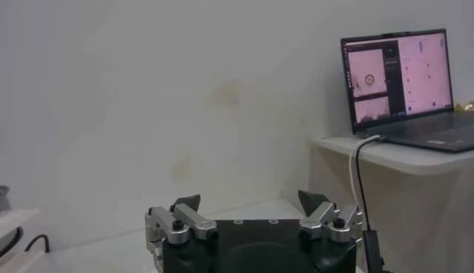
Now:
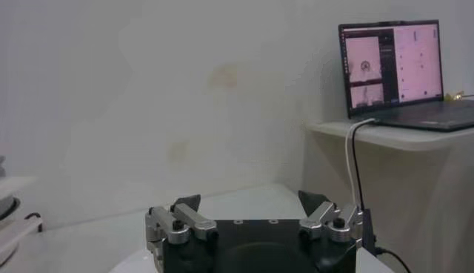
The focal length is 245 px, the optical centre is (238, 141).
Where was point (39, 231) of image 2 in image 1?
[47, 251]
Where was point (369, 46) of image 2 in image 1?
[373, 59]
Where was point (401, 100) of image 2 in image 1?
[408, 113]
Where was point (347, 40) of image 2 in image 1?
[350, 54]
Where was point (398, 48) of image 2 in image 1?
[403, 60]
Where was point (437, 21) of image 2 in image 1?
[444, 30]
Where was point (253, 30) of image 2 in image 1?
[255, 46]
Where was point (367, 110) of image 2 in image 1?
[372, 124]
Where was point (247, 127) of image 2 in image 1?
[251, 144]
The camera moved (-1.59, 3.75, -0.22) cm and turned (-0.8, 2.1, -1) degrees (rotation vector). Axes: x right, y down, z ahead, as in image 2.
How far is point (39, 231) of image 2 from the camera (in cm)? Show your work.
In image 1: (47, 251)
Lens distortion: small
Without the rotation = (47, 251) rotated by (0.8, -2.1, 1) degrees = (31, 247)
Parallax in y = 247 - 231 = 16 px
Pixels from centre = 247 - 141 = 106 px
Depth = (focal length × move down - pixels from centre × move ahead) / parallax = (245 × 3.75 - 106 × (-0.22)) / 16 = (918.75 - (-23.32)) / 16 = 942.07 / 16 = 58.9 cm
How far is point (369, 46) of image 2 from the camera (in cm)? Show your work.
In image 1: (373, 59)
Lens distortion: small
Without the rotation = (373, 59) rotated by (0.8, -2.1, 1) degrees = (364, 59)
Parallax in y = 59 - 46 = 13 px
Pixels from centre = 59 - 141 = -82 px
Depth = (focal length × move down - pixels from centre × move ahead) / parallax = (245 × 3.75 - (-82) × (-0.22)) / 13 = (918.75 - 18.04) / 13 = 900.71 / 13 = 69.3 cm
